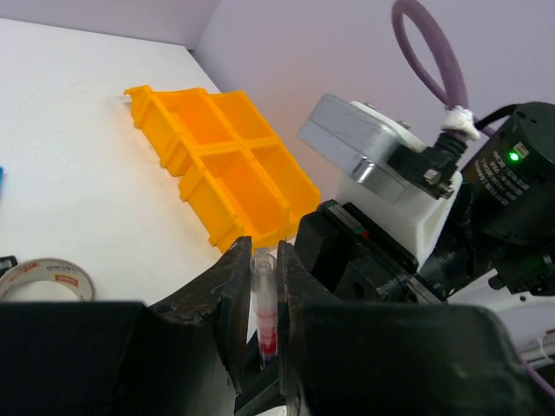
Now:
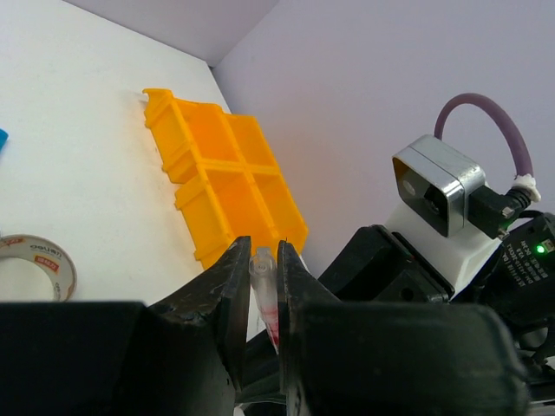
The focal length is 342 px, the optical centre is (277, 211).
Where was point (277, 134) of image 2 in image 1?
[270, 103]
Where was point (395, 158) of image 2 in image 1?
moved
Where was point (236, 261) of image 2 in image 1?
on the gripper
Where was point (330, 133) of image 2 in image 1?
[323, 88]
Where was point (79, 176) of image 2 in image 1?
[80, 191]
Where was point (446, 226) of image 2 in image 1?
moved
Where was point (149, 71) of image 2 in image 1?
[127, 71]
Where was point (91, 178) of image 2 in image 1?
[92, 190]
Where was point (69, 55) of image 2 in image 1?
[44, 75]
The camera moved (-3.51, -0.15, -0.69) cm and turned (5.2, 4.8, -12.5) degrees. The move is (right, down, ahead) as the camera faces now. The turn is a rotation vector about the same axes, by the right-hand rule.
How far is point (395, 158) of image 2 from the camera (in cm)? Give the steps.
In image 1: it moved, so can't triangulate
Depth ≈ 18.1 cm
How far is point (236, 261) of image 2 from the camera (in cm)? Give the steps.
In image 1: it moves with the camera, so can't triangulate
Depth ≈ 11.4 cm
